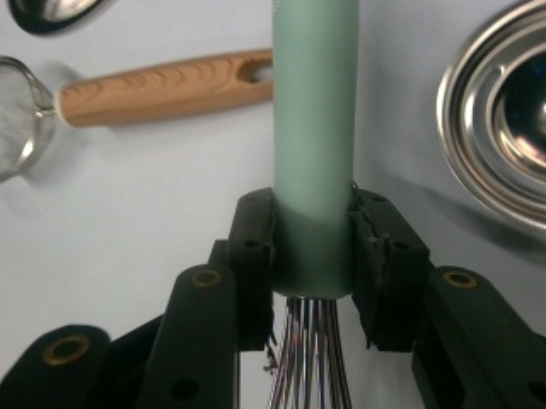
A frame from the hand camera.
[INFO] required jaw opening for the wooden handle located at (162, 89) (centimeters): 2
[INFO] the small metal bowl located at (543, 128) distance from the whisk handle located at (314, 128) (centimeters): 7
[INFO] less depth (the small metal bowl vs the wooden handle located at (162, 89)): small metal bowl
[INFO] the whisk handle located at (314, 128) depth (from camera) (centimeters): 9
